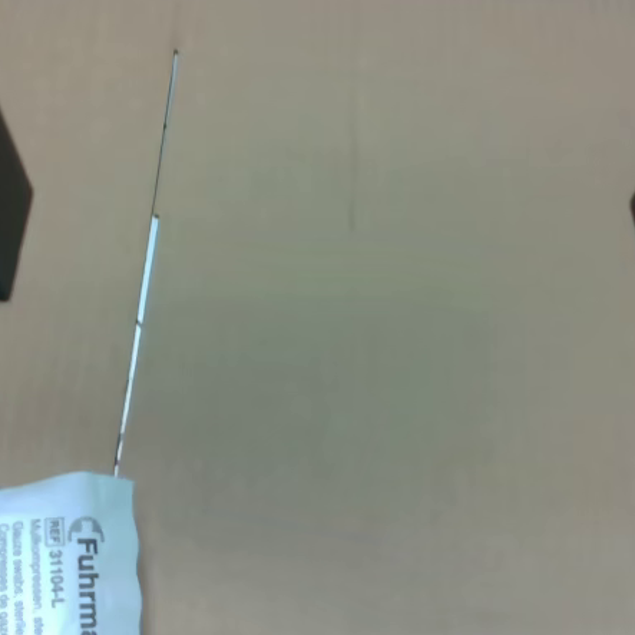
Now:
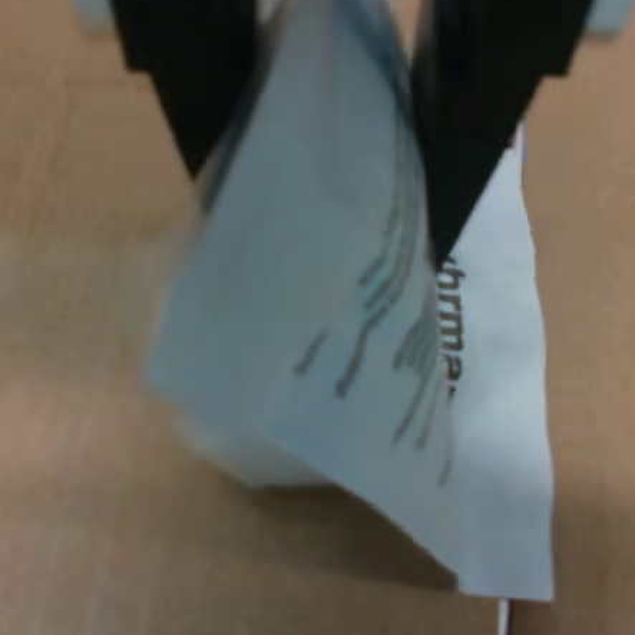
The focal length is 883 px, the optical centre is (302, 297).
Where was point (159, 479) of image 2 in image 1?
out of view
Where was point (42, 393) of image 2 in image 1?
out of view
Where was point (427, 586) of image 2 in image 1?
out of view
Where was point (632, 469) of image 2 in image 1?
out of view
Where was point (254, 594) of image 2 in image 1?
out of view
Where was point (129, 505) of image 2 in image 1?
out of view
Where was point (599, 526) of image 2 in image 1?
out of view
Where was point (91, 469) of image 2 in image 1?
out of view
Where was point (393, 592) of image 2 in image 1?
out of view
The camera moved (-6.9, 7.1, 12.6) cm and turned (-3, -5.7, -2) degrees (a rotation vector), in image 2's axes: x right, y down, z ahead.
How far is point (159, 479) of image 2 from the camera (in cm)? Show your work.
Match in image 1: out of view, so can't triangulate
Depth by eye ≈ 11.9 cm
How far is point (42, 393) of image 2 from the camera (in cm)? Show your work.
Match in image 1: out of view, so can't triangulate
Depth by eye ≈ 12.4 cm
